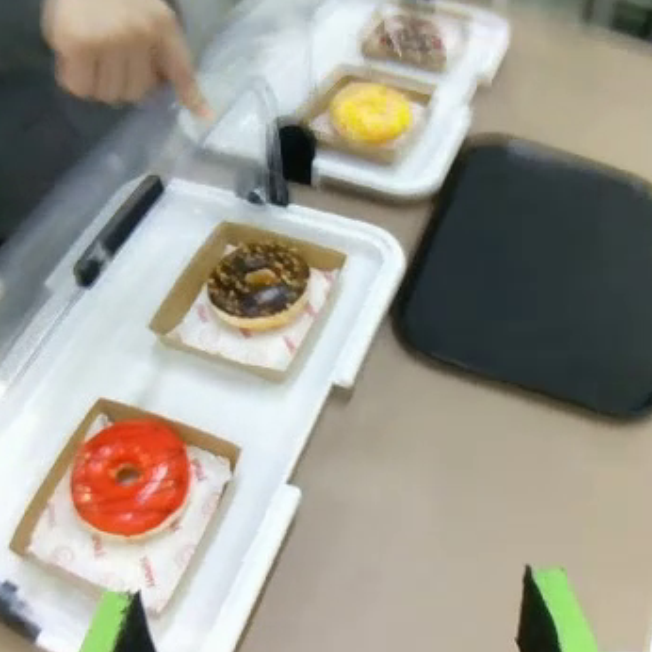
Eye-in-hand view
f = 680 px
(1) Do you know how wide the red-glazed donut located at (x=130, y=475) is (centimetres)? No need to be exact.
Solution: 9 centimetres.
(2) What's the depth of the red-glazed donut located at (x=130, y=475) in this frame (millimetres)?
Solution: 507 millimetres.
